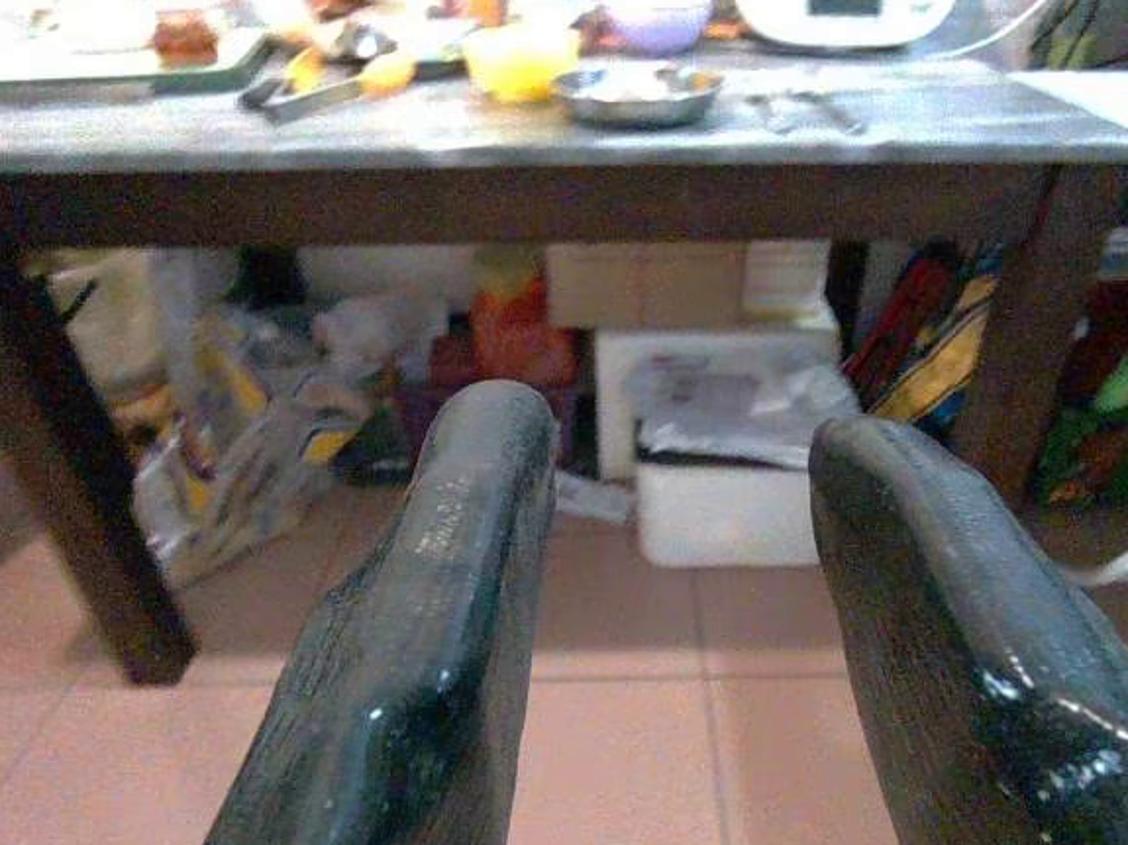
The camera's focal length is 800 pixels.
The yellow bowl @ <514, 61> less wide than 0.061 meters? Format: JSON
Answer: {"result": false}
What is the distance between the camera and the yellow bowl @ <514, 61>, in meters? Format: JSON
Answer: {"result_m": 0.701}
